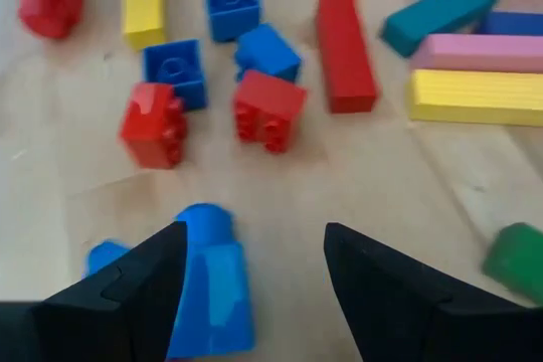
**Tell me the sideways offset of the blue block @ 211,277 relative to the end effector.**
The side offset from the fingertips to the blue block @ 211,277 works out to 1.7 cm to the left.

